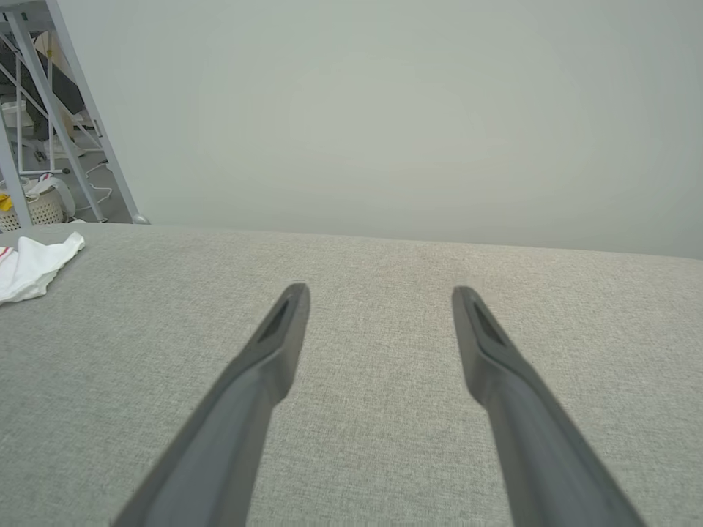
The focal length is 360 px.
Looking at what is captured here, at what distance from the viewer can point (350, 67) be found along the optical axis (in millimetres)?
498

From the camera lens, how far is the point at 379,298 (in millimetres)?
311

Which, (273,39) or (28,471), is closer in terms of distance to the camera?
(28,471)

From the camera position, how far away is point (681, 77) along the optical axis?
1.273 feet

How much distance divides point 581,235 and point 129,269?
23.34 inches

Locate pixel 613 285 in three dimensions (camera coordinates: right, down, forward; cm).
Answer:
(24.3, 2.1, 32.0)

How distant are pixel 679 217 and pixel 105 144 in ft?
3.206

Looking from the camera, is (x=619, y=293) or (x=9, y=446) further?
(x=619, y=293)

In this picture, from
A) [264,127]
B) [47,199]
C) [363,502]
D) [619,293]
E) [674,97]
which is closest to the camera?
[363,502]

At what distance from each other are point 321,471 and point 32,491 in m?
0.162

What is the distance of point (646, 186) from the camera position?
1.507 feet

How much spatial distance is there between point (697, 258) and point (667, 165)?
156 mm

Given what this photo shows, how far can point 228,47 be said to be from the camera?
53.6 cm

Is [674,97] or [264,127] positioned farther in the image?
[264,127]

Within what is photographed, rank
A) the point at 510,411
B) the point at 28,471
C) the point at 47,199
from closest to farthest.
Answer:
the point at 510,411 → the point at 28,471 → the point at 47,199

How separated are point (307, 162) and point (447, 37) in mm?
276

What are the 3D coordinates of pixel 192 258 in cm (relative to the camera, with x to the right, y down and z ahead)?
(-17.1, -0.6, 39.4)

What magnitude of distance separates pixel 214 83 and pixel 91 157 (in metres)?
1.894

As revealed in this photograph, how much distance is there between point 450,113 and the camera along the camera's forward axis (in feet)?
1.608

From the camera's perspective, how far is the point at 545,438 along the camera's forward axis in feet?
0.203

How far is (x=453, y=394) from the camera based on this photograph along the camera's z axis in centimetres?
22.8

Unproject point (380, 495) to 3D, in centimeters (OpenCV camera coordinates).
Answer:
(1.5, 11.8, 18.2)

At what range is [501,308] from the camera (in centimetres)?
29.8
